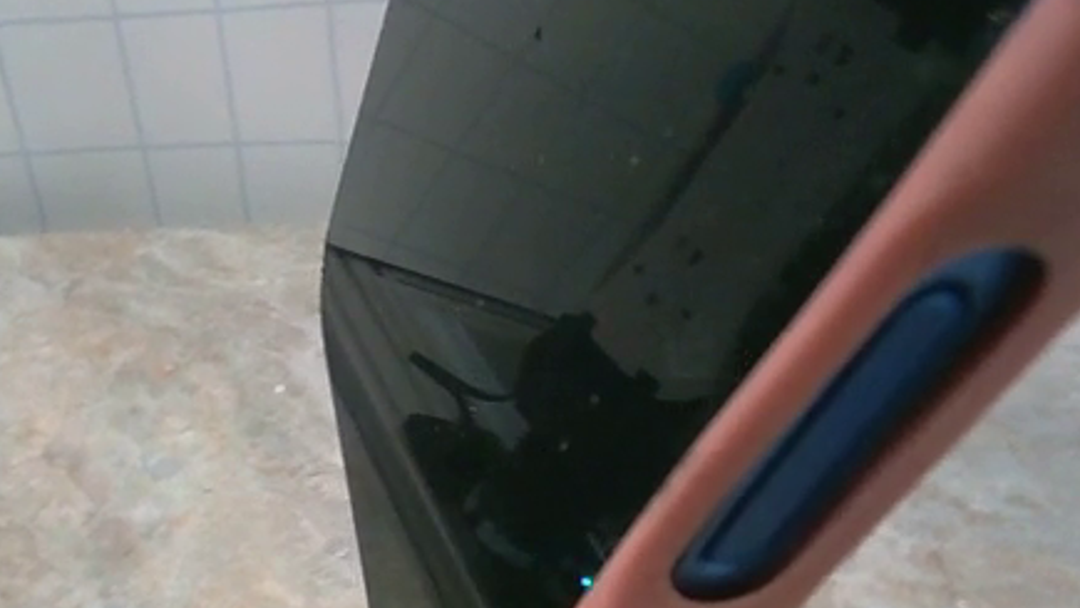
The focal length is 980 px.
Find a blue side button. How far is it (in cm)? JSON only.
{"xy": [959, 306], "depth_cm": 4.4}
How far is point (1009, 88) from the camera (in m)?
0.039
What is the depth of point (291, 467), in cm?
46.2
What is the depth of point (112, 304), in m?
0.570
